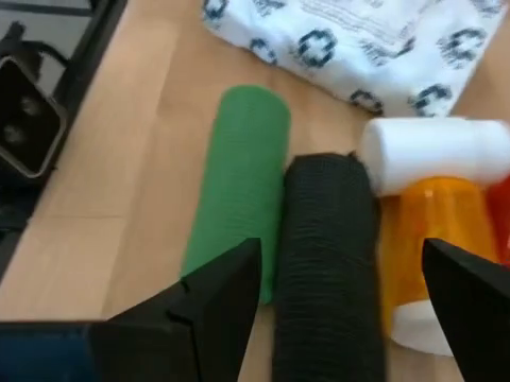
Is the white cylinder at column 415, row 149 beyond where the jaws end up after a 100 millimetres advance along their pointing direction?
No
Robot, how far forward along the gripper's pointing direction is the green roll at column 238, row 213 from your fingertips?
Roughly 2.8 centimetres
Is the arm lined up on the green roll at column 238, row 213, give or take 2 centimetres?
No
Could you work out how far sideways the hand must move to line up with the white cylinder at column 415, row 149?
3.8 centimetres right
